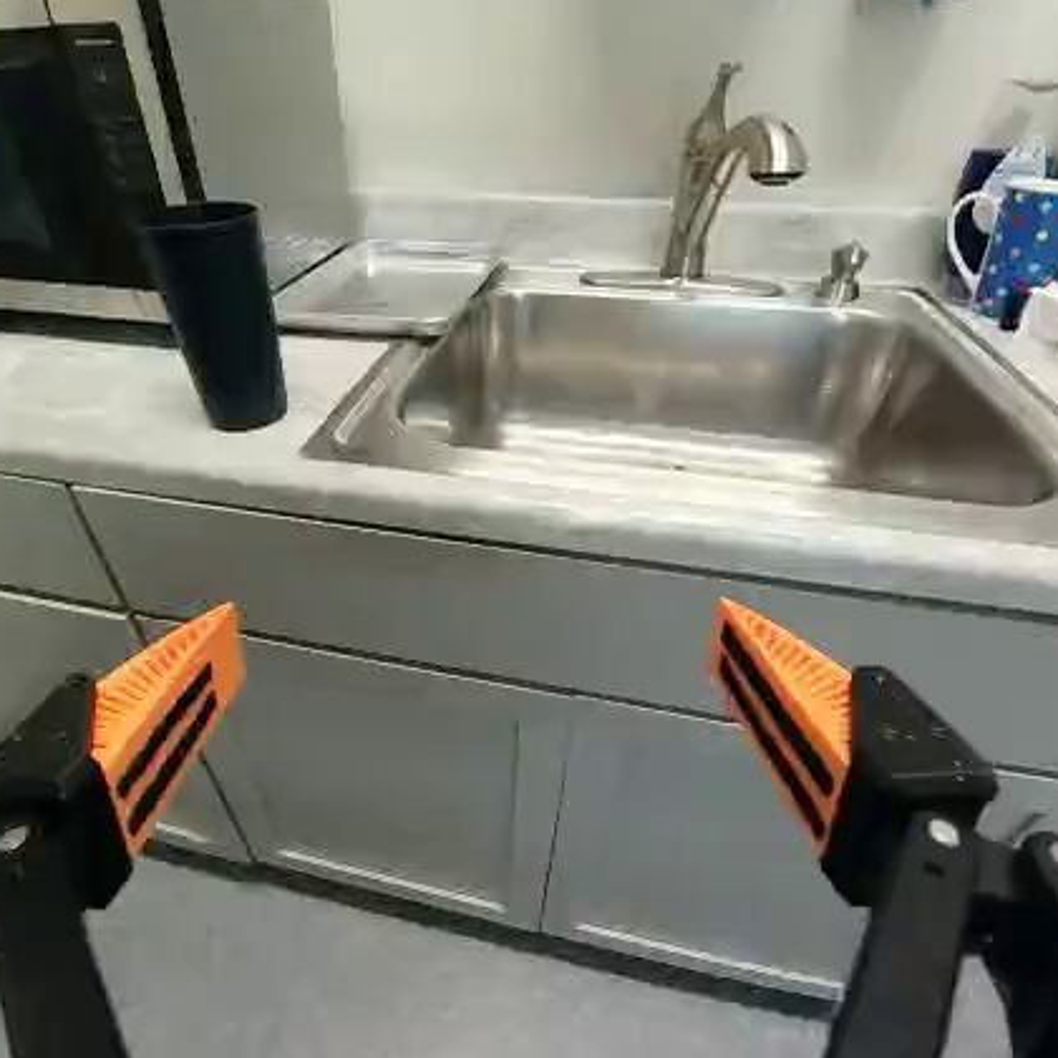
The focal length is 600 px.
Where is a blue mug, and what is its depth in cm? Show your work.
Position in the image: (1034, 235)
Edge pixels: (1007, 182), (1050, 279)
Apparent size = √((1050 − 1007)² + (279 − 182)²) = 106 px
Physical size ≈ 11.8 cm
Depth = focal length × physical size ÷ apparent size = 600 × 11.8 ÷ 106 = 66.8 cm
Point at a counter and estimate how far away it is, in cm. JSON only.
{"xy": [21, 416], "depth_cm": 54.1}
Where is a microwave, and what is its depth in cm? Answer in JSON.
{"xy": [36, 124], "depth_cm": 54.1}
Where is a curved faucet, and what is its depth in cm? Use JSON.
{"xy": [711, 185], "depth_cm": 68.5}
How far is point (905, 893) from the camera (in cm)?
9.4
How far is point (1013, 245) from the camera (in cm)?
65.6
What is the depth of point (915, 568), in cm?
38.8
